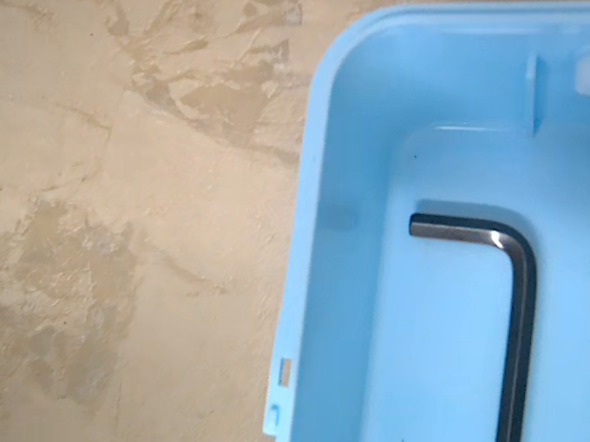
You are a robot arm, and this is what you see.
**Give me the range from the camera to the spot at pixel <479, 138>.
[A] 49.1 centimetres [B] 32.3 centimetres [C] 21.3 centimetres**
[C] 21.3 centimetres

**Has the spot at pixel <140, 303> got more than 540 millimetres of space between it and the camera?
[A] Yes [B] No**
[B] No

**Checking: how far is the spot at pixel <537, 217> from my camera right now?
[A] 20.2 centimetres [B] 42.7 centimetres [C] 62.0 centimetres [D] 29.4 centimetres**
[A] 20.2 centimetres

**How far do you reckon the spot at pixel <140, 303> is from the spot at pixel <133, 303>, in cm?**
0.4 centimetres

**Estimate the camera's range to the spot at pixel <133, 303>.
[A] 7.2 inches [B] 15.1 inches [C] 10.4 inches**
[C] 10.4 inches

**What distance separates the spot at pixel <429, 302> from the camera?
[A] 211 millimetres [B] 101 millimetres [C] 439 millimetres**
[A] 211 millimetres

